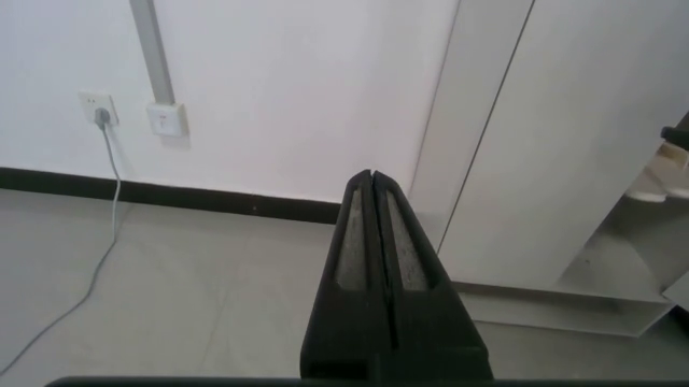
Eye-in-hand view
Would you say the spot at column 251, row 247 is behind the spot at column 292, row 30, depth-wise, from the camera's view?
Yes
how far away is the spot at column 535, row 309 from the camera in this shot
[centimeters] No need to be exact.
75
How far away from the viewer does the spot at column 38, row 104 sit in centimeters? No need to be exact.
71
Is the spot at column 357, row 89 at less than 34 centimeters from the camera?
No
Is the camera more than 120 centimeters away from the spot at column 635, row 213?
No
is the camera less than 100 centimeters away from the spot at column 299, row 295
Yes
